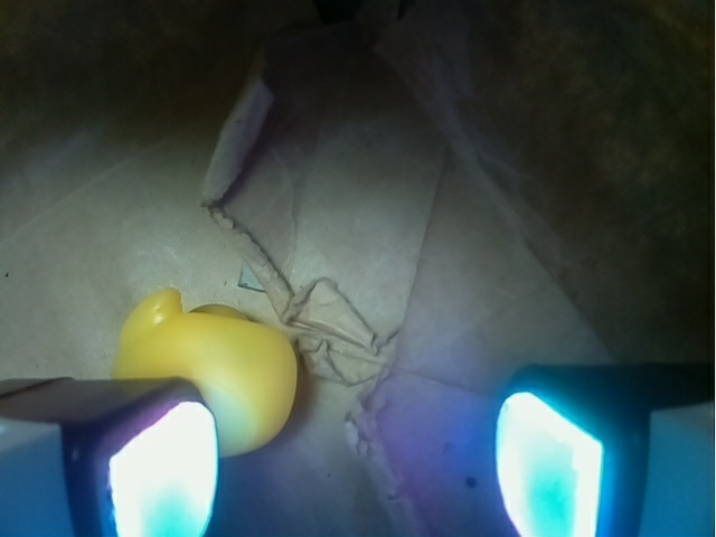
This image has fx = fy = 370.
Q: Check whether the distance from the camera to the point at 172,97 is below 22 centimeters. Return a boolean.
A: true
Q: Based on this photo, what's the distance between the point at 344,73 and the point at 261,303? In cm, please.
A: roughly 6 centimeters
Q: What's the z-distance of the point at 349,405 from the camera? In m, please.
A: roughly 0.08 meters
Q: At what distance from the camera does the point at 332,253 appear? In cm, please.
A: roughly 8 centimeters
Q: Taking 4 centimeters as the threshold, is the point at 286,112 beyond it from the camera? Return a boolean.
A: true
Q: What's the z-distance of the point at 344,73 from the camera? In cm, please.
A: roughly 9 centimeters
